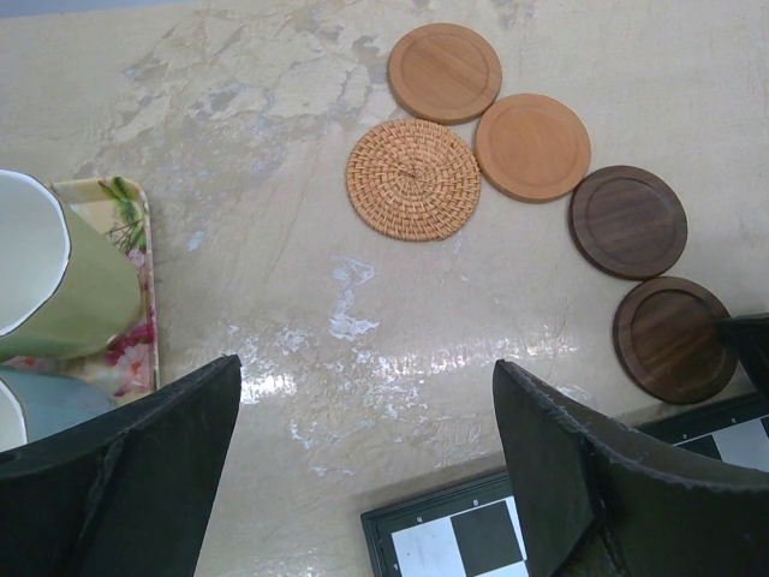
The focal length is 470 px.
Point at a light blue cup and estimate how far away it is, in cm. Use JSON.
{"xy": [41, 405], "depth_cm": 20.7}
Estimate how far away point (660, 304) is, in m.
0.333
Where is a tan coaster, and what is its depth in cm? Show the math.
Position in the image: (412, 171)
Endpoints: (347, 179), (480, 179)
Span in pixels = 480 - 347 = 133 px
Physical span ≈ 9.8 cm
Depth = focal length * physical span / span in pixels = 470 * 9.8 / 133 = 34.6 cm
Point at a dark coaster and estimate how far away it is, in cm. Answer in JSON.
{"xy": [629, 216], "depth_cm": 34.6}
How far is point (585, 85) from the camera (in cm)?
37.8
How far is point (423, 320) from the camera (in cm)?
32.7
